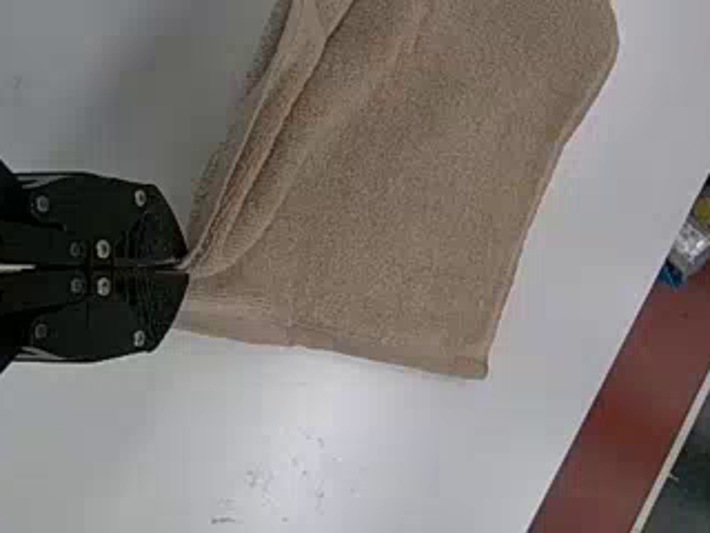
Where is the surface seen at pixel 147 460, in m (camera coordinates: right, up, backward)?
(-0.117, -0.109, -0.268)

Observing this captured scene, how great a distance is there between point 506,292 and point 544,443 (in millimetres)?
179

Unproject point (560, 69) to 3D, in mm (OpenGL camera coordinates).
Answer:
(146, 140, -343)

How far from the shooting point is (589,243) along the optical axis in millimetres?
430

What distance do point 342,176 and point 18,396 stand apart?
0.666 ft

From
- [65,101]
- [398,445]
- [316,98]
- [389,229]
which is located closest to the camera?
[65,101]

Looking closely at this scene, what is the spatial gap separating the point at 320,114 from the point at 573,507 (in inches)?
93.33

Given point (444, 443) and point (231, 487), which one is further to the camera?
point (444, 443)

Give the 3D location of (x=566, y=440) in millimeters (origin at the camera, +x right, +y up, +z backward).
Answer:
(209, -172, -476)

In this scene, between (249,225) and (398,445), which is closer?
(249,225)

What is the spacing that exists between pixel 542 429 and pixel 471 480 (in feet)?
0.292

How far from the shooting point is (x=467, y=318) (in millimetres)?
360

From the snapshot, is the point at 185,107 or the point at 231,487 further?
the point at 231,487

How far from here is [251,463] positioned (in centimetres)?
30.3

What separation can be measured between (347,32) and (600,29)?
0.668 feet

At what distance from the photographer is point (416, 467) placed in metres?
0.379

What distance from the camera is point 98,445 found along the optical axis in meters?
0.253

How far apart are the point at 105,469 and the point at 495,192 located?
29.8cm

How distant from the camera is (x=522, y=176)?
0.352 metres

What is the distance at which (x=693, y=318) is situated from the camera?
2298 millimetres

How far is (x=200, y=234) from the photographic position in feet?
0.765

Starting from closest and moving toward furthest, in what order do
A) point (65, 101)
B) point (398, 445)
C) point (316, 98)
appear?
point (65, 101) → point (316, 98) → point (398, 445)

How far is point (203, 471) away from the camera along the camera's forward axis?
0.287 metres
